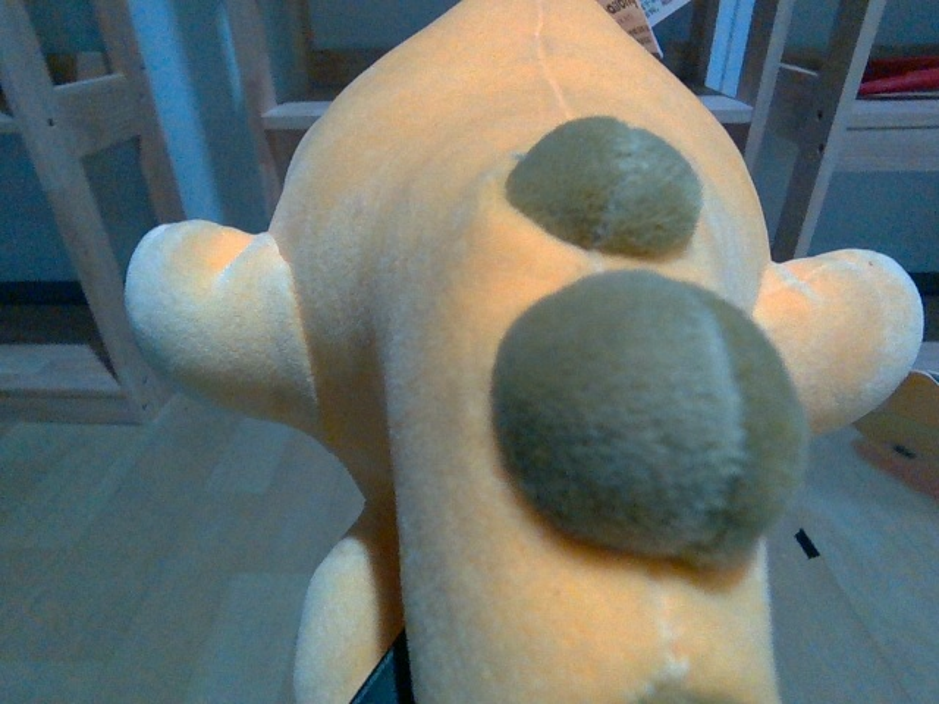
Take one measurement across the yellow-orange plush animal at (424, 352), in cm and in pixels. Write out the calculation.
Actual span ≈ 16.1 cm
Edge pixels: (147, 352), (914, 352)
Span in the image = 914 - 147 = 767 px
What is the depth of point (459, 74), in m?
0.113
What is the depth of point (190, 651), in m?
0.629
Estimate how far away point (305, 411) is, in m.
0.119
